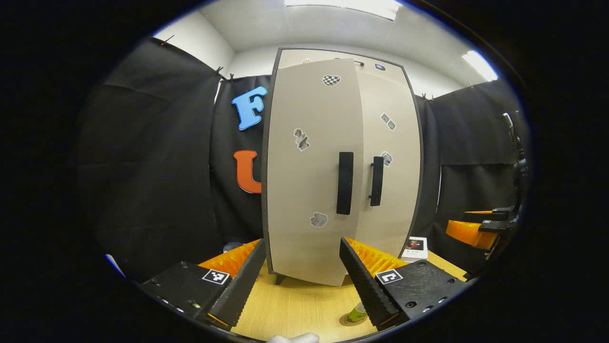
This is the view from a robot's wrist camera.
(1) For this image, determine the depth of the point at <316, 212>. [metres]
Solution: 0.349
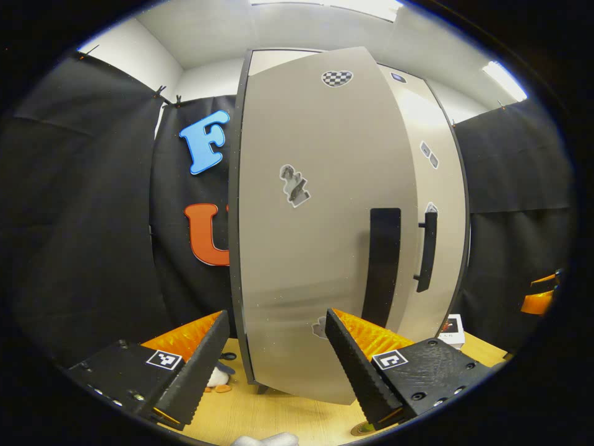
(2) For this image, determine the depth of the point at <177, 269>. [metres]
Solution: 0.810
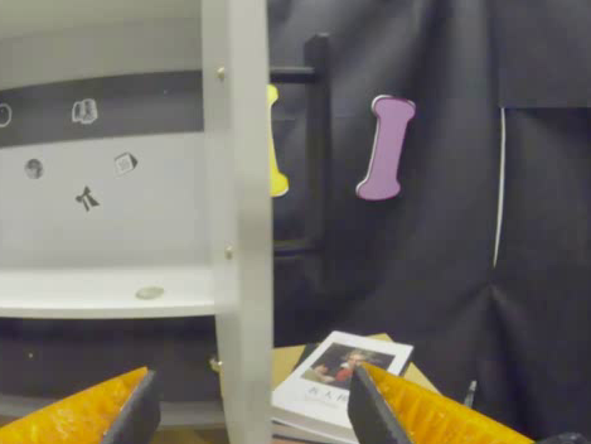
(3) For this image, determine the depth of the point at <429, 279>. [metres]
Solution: 1.077
